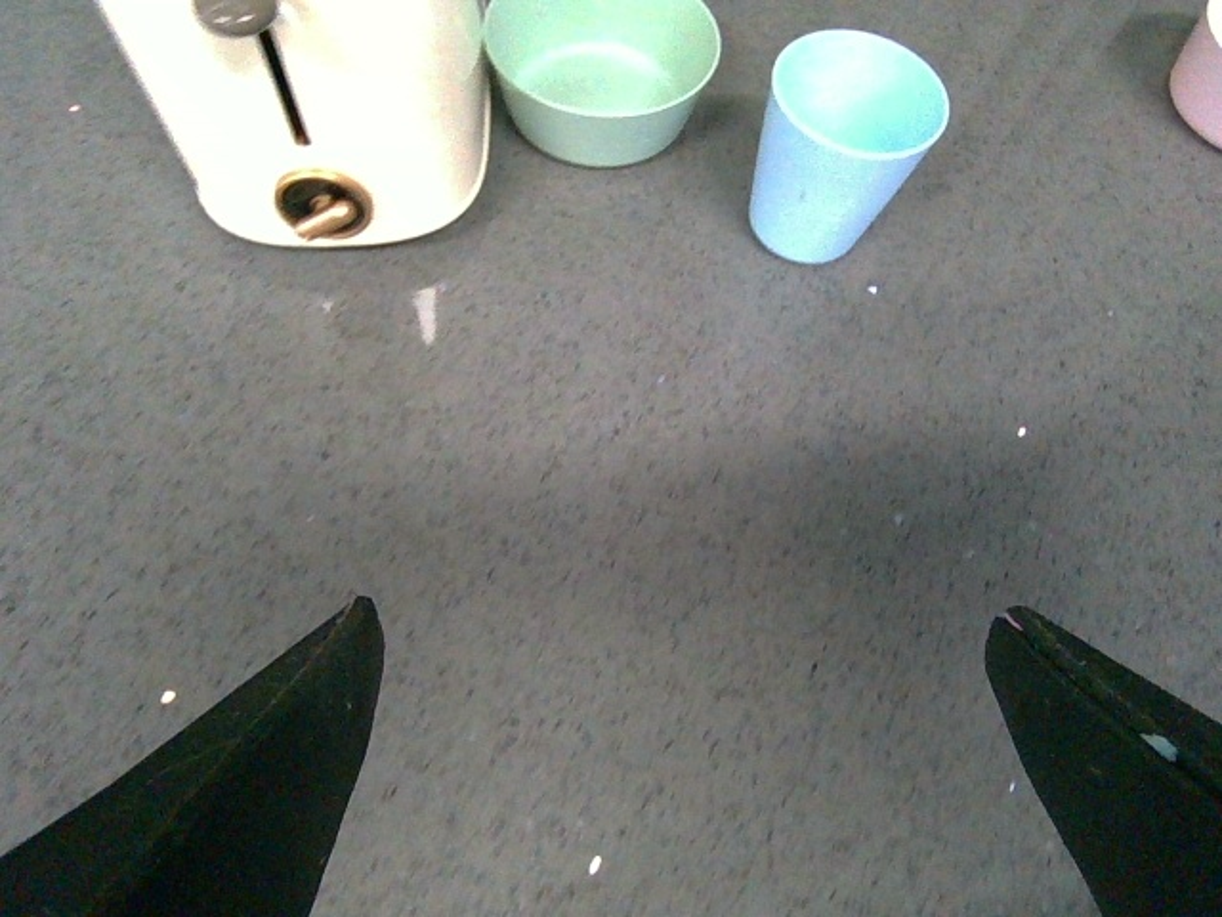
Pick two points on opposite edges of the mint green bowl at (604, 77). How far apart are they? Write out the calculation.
True size ≈ 10.4 cm
Edges: (501, 84), (705, 84)
Apparent size = 705 - 501 = 204 px
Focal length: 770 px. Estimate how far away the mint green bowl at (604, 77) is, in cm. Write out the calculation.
Depth = focal length * true size / apparent size = 770 * 10.4 / 204 = 39.3 cm
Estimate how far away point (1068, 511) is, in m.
0.334
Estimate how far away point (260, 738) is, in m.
0.073
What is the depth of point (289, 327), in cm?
34.2
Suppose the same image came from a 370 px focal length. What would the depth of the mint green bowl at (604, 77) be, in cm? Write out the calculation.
Depth = focal length * true size / apparent size = 370 * 10.4 / 204 = 18.9 cm
